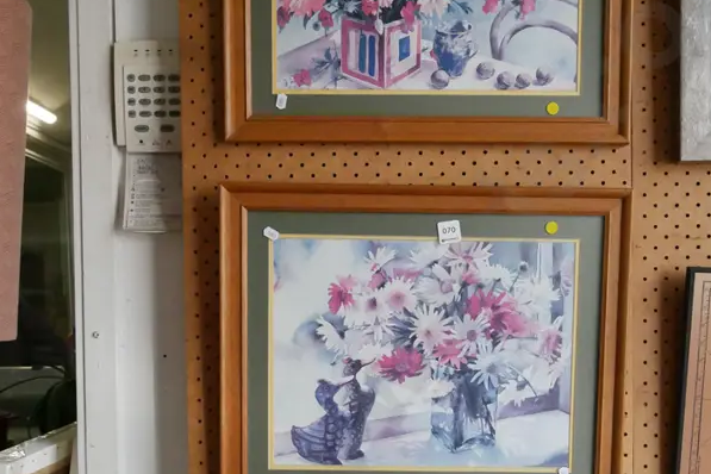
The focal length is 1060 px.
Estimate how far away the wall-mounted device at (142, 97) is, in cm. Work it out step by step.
Edges: (146, 41), (148, 153)
Actual span ≈ 13.1 cm
Span in the image = √((148 − 146)² + (153 − 41)²) = 112 px
Distance = focal length × actual span / span in the image = 1060 × 13.1 / 112 = 124.0 cm
